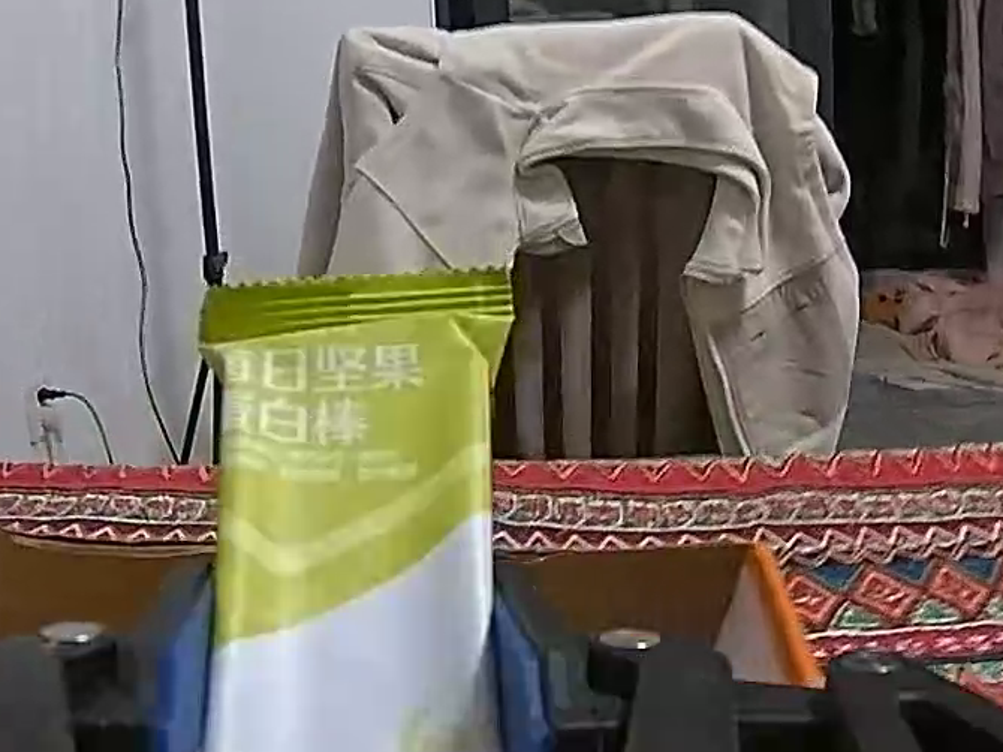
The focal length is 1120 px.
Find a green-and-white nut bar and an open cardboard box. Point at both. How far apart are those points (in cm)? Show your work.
Green-and-white nut bar: at (351, 593), depth ~ 13.1 cm
Open cardboard box: at (762, 601), depth ~ 32.3 cm
Gap across the image ~ 13.9 cm
Depth gap = 32.3 - 13.1 = 19.2 cm
Total distance = sqrt(gap across the image**2 + depth gap**2) = sqrt(13.9**2 + 19.2**2) = 23.7 cm
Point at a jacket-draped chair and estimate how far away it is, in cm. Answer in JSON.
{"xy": [590, 204], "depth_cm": 109.5}
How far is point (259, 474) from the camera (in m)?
0.145
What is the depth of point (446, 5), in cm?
184.2
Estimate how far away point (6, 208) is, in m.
1.466
